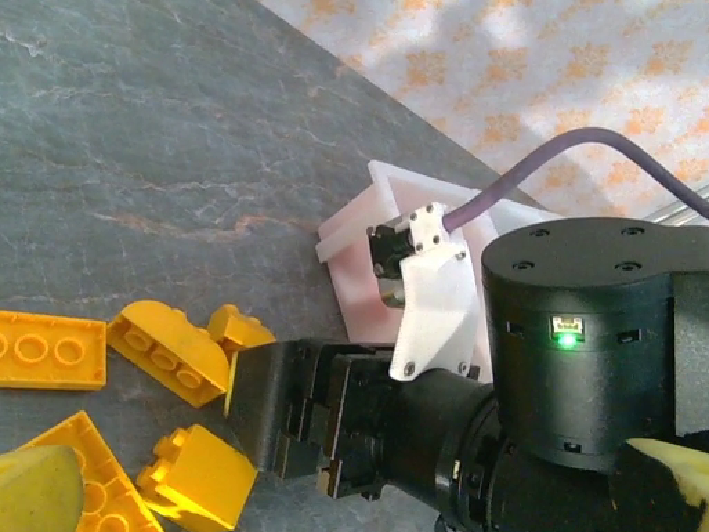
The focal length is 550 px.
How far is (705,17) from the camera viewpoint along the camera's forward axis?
60.7cm

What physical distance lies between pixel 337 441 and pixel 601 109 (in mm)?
644

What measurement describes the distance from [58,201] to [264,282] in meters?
0.132

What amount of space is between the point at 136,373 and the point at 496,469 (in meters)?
0.181

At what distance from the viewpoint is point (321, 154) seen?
18.66 inches

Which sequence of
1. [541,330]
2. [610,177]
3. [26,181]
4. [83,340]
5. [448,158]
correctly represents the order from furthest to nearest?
[610,177], [448,158], [26,181], [83,340], [541,330]

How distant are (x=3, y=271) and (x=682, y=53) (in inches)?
28.26

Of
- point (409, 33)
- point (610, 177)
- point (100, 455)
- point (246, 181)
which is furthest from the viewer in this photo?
point (610, 177)

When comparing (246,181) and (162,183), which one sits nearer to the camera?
(162,183)

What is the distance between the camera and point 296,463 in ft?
0.781

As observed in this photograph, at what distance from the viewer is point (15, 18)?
0.322 meters

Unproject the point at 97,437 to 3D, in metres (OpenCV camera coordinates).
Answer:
(-0.108, 0.072, 0.223)

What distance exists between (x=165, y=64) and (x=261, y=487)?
30.0 centimetres

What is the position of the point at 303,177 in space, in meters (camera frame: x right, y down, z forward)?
(-0.042, -0.072, 0.441)

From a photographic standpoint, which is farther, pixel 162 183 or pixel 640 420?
pixel 162 183

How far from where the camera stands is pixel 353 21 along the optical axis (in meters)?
0.582

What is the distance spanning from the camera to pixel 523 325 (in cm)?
15.2

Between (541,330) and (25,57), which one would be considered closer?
(541,330)

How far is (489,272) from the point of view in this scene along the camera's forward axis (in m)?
0.160

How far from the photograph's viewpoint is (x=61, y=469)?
8.9 centimetres

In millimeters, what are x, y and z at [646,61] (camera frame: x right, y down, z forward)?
(344, -241, 649)

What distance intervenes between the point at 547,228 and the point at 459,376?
3.14 inches

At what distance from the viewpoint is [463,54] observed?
62.5 centimetres
